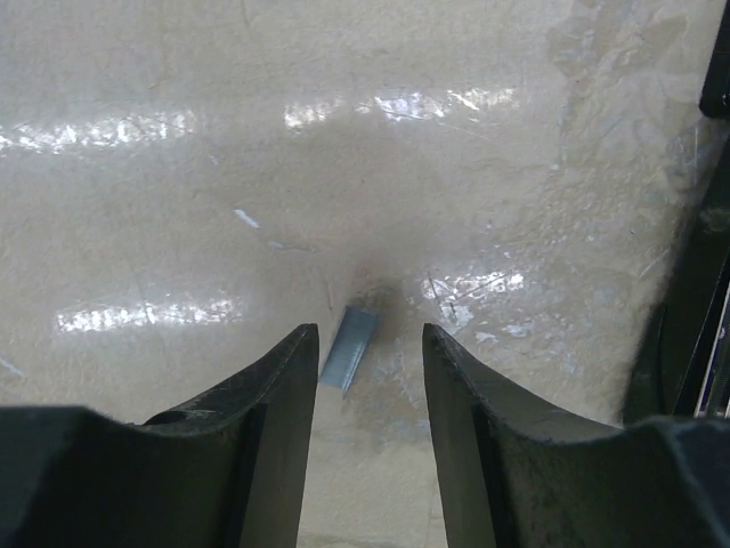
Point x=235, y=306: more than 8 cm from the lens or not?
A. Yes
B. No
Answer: A.
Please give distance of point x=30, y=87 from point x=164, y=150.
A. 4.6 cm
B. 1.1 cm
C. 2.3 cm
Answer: A.
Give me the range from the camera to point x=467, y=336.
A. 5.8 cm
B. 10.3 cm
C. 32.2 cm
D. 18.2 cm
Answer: D.
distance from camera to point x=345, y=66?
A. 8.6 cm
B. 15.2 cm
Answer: B.
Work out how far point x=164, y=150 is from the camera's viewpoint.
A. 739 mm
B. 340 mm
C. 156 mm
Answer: C.
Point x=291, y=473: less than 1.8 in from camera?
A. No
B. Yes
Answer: A.
